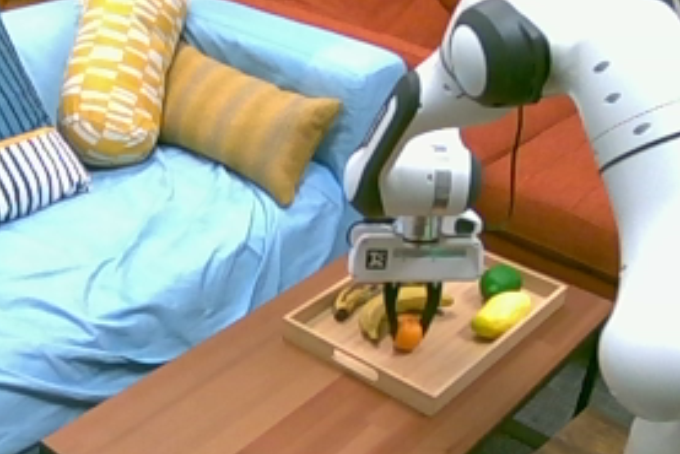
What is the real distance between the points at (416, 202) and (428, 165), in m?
0.050
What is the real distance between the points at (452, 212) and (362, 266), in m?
0.183
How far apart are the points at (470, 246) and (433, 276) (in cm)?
6.8
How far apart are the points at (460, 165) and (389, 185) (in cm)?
10.1
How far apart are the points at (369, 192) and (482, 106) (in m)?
0.212
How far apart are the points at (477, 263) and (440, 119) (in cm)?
36.8
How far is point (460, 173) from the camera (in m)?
1.273
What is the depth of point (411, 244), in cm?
142.0
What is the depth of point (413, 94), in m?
1.134
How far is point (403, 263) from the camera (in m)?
1.443
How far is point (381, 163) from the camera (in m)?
1.224
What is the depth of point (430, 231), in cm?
139.7
